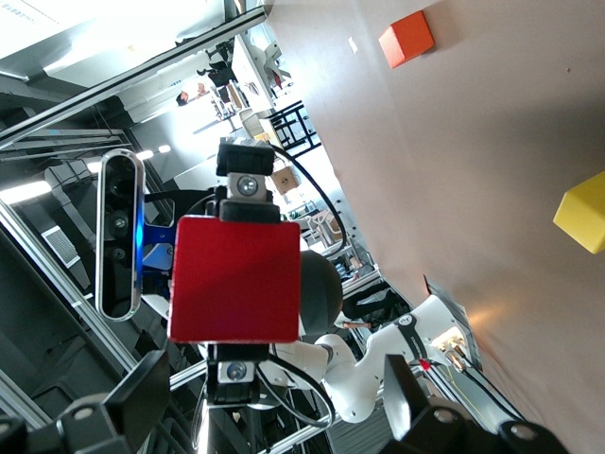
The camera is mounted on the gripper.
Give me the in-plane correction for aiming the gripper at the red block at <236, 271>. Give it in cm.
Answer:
Left 1.5cm / up 4.7cm
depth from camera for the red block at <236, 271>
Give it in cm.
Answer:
About 13.5cm
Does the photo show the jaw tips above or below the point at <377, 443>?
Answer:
Above
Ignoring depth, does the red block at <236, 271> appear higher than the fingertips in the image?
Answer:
Yes
